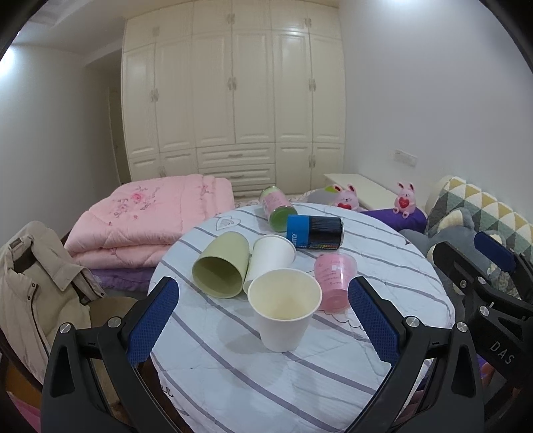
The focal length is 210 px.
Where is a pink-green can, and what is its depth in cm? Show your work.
Pixel: (277, 207)
Opposite edges: (266, 216), (288, 200)
Size in pixels = √((288 - 266)² + (216 - 200)²) = 27 px
True size ≈ 6.1 cm
Distance from the camera = focal length × true size / size in pixels = 210 × 6.1 / 27 = 47.4 cm
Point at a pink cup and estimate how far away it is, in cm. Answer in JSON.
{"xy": [335, 281], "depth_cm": 24.1}
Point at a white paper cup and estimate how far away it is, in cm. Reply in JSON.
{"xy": [284, 310], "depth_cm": 24.4}
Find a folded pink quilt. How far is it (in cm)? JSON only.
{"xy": [150, 220], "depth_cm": 84.9}
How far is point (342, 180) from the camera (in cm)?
163.8
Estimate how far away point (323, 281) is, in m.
0.253
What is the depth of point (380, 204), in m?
1.178
